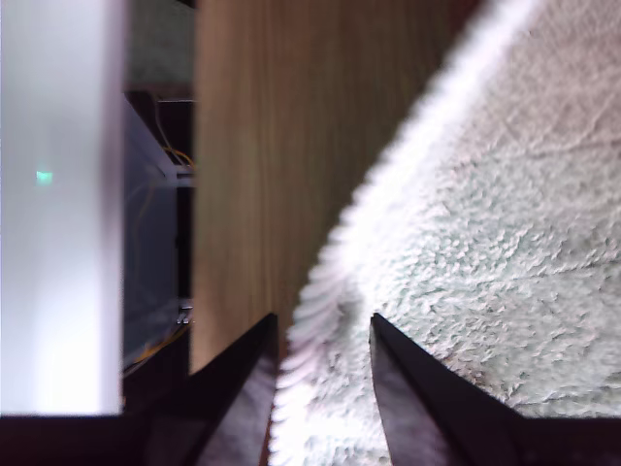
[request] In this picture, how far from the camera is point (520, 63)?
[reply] Maybe 0.160 metres.
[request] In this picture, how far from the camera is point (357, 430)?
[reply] Maybe 0.145 metres.
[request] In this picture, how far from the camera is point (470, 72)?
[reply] Maybe 0.159 metres.
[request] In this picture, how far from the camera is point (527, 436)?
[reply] Maybe 0.054 metres.
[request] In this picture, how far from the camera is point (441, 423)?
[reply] Maybe 0.077 metres.
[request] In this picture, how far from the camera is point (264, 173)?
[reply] Maybe 0.159 metres.
